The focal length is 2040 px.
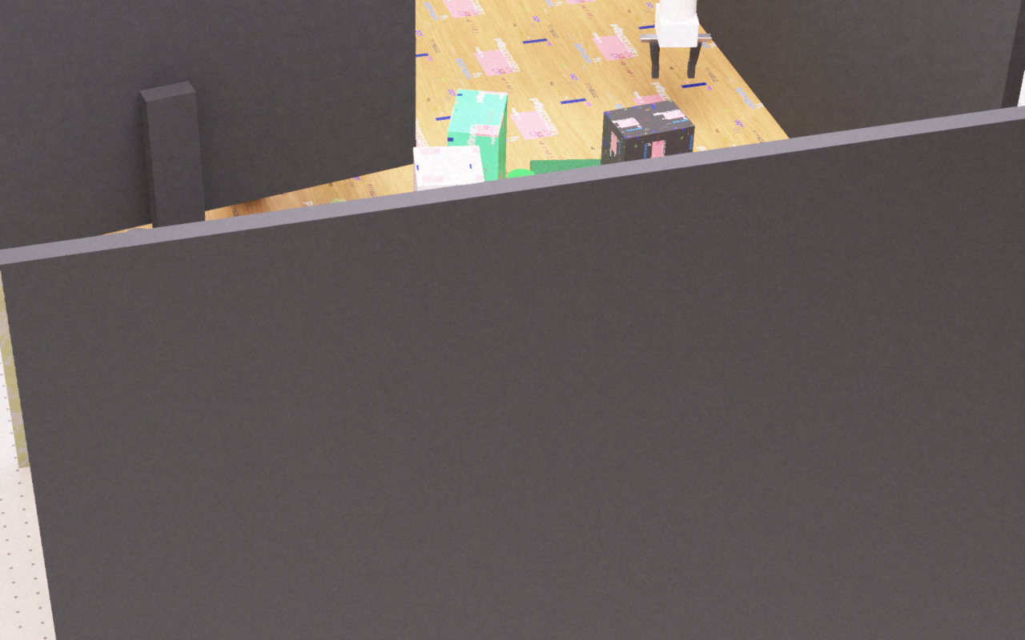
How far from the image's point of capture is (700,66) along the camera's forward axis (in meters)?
2.845

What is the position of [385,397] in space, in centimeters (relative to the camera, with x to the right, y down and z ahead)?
(-10.5, 6.4, 169.1)

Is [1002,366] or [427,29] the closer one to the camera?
[1002,366]

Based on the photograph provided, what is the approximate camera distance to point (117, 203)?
2.265m

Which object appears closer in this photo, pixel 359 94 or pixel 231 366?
pixel 231 366

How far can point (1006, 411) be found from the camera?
1.923 m

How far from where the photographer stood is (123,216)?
227.8cm

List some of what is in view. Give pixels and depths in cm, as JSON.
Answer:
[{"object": "monitor", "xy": [193, 106], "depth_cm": 220.7}]

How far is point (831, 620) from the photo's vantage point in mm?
2025

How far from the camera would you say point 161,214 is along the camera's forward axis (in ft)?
7.433

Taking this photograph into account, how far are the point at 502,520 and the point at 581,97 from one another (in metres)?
1.074

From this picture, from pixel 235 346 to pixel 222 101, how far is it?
69.4 centimetres

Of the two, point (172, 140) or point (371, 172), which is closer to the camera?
point (172, 140)

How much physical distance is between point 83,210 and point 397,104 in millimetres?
379

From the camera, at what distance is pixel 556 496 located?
1815mm

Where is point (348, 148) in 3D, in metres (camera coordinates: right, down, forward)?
(-0.189, -0.199, 2.361)

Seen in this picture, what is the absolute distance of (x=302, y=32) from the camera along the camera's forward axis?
2.247 meters

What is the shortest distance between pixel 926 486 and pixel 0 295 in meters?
1.641
